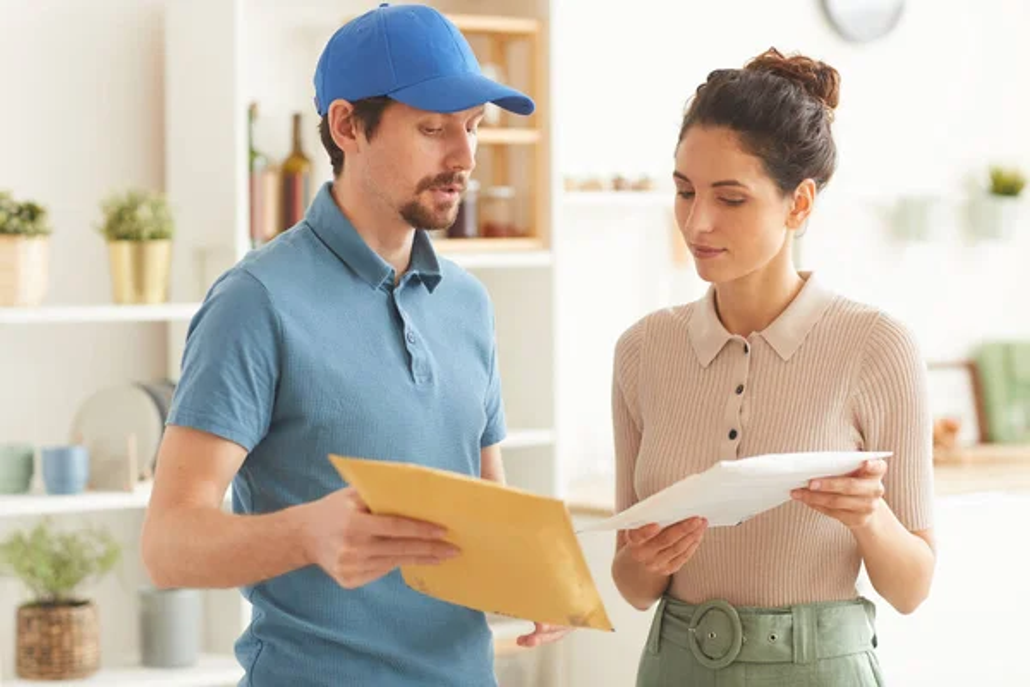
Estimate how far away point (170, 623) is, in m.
5.431
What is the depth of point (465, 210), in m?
5.934
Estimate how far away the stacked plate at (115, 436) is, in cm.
535.0
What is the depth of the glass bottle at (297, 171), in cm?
564.4
